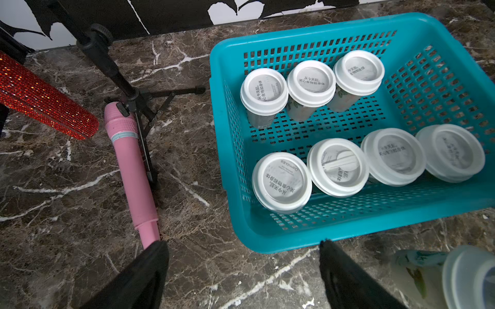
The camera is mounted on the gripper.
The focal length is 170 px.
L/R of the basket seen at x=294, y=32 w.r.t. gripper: Right
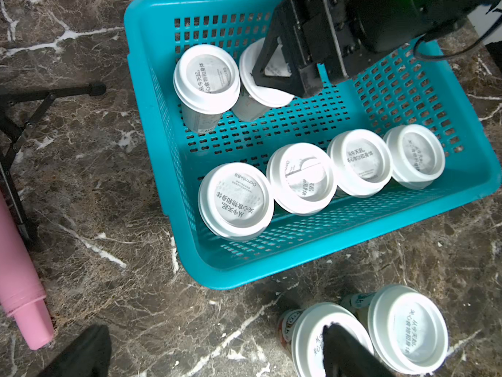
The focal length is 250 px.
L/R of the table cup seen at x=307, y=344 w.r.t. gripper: Right
